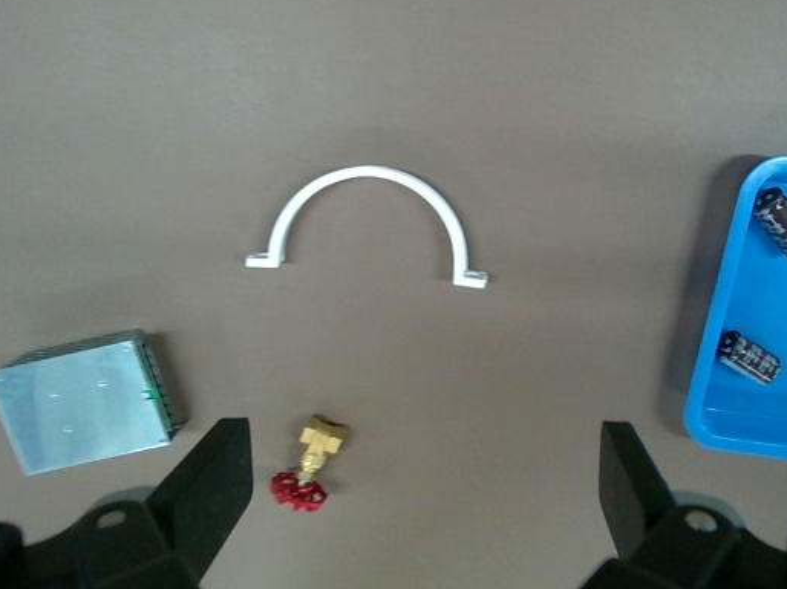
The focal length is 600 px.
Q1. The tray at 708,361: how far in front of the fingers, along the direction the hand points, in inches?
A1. Approximately 13.2 inches

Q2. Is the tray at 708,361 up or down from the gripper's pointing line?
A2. Down

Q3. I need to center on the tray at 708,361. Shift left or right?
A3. Right

